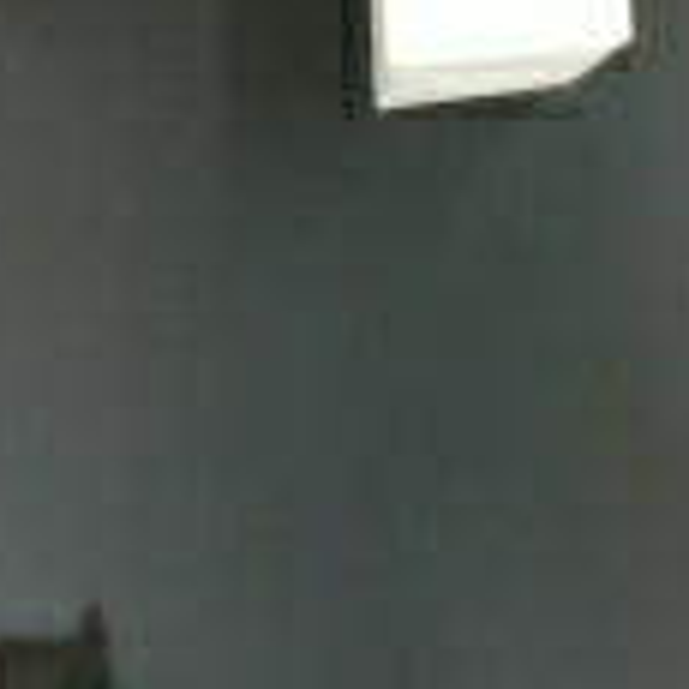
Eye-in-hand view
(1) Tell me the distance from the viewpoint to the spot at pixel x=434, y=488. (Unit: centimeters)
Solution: 14.6
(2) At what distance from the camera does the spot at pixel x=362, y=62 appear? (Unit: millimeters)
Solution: 145
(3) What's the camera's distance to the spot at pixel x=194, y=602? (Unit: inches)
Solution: 5.8
